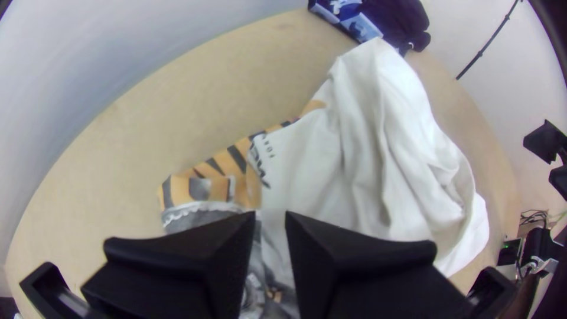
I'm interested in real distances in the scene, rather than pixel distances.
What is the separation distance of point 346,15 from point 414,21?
0.196 meters

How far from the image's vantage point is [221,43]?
26.4 centimetres

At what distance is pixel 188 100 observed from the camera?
0.223 metres

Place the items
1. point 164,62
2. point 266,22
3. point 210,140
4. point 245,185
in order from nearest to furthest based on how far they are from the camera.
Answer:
point 245,185 → point 210,140 → point 266,22 → point 164,62

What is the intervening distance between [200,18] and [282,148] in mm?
371

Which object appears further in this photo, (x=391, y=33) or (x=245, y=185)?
(x=391, y=33)

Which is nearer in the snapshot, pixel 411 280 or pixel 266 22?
pixel 411 280

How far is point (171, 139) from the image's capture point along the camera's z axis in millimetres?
205

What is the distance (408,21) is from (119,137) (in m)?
0.547

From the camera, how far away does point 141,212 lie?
0.576 ft

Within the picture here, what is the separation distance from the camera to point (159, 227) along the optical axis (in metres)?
0.172

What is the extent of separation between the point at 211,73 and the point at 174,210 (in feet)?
0.592

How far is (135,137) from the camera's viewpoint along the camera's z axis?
0.204 metres

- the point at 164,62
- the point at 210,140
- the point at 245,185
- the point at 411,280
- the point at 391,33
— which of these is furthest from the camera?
the point at 164,62

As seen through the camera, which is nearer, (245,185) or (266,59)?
(245,185)

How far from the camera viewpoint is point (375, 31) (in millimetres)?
235

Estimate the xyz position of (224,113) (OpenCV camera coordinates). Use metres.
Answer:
(-0.049, -0.056, 0.219)

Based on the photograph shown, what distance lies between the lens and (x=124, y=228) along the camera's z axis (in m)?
0.168

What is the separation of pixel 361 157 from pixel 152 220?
0.195 meters

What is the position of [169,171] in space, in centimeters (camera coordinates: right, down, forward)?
(-10.3, 0.8, 19.2)

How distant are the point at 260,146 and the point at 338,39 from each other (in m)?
0.275

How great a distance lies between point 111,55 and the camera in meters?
0.246

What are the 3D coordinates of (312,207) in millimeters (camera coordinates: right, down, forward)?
(28, 28, 127)
